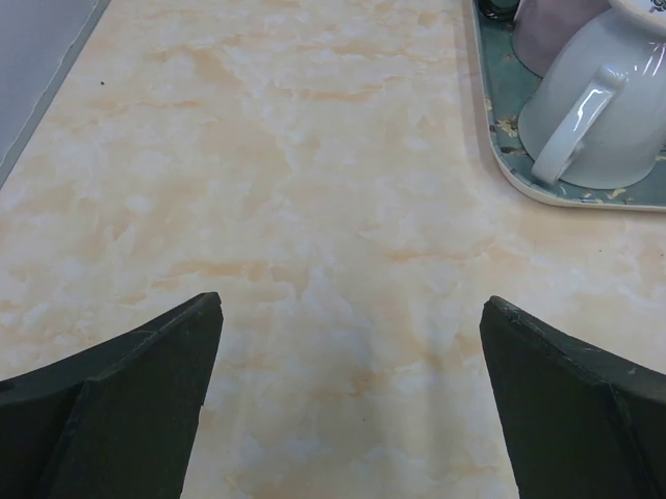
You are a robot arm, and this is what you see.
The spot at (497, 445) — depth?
It's 19.7 cm away.
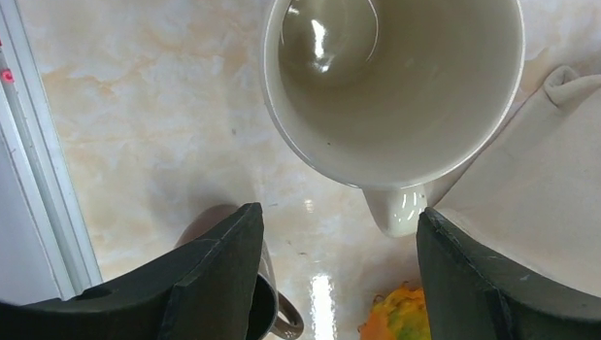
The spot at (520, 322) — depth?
It's 6.3 cm away.
